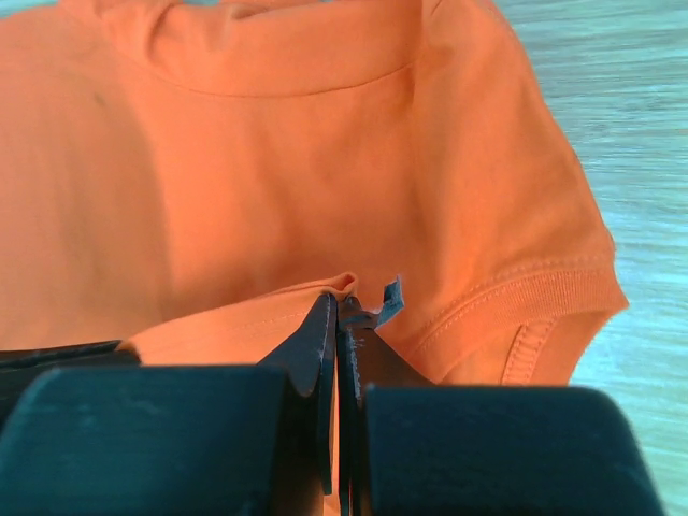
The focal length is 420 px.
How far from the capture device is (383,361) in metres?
0.089

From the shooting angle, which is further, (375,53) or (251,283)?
(251,283)

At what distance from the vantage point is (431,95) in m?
0.157

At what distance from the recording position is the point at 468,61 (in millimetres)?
145

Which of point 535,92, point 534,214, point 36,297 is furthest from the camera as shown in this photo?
point 36,297

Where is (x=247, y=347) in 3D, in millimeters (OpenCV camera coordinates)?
(-48, 45, 208)

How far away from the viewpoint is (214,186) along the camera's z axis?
21.6 cm

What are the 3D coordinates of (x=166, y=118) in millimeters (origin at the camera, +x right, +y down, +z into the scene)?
(-91, -70, 211)

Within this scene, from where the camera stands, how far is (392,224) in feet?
0.641

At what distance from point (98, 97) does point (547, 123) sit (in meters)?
0.222

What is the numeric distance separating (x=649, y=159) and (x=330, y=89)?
131 mm

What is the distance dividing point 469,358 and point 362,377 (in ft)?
0.435

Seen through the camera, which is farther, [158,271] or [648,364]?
[158,271]

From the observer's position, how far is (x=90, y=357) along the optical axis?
0.199 metres

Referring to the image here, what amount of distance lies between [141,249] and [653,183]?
0.827 feet

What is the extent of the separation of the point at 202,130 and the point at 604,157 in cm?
17.9

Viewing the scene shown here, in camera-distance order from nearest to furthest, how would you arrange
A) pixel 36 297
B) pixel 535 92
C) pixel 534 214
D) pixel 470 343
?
pixel 535 92 → pixel 534 214 → pixel 470 343 → pixel 36 297

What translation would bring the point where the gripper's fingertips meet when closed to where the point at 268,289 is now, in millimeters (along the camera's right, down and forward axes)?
(-38, -1, 73)

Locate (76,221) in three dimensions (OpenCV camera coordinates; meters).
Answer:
(-0.161, -0.021, 0.250)

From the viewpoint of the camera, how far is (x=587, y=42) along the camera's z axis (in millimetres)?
160

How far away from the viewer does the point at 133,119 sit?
220mm

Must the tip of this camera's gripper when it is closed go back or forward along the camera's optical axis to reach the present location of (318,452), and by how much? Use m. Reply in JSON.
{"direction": "back", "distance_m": 0.090}

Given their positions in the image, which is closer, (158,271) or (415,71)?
(415,71)

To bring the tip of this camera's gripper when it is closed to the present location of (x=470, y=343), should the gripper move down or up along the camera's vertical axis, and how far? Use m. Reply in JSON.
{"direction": "down", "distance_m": 0.021}

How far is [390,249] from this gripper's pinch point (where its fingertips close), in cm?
5.8

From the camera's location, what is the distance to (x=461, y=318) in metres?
0.191

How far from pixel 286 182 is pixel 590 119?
5.21 inches
